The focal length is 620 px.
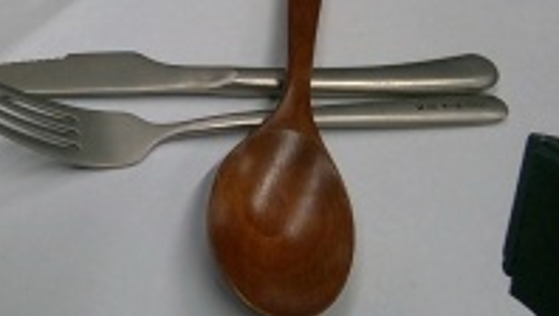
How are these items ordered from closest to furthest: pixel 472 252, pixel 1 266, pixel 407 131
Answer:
pixel 1 266, pixel 472 252, pixel 407 131

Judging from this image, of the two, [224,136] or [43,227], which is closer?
[43,227]

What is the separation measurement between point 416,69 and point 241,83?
0.071m

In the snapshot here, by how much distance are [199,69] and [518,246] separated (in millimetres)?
149

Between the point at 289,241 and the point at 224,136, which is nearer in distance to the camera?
the point at 289,241

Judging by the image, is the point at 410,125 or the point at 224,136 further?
the point at 410,125

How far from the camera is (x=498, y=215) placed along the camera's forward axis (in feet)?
0.707

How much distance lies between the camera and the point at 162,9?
24.2 cm

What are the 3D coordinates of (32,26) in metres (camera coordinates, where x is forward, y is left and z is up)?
(0.219, 0.093, 0.050)

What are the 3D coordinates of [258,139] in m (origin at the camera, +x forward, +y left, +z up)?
(0.188, 0.007, 0.006)

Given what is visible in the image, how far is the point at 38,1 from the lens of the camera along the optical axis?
22.8 centimetres

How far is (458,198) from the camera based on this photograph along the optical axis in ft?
0.708

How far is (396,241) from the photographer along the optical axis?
0.199 meters

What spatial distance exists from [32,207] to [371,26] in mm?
160

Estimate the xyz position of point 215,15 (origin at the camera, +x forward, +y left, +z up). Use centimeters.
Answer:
(24.7, 2.6, 5.8)

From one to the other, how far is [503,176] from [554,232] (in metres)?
0.148

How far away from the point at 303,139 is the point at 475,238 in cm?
6.3

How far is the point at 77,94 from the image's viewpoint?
201 mm

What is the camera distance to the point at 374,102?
0.761 ft

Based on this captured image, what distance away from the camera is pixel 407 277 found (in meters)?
0.191

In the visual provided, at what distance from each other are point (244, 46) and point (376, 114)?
0.056 metres

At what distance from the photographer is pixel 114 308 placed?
0.161m

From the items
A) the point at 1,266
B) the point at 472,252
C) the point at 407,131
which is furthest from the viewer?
the point at 407,131
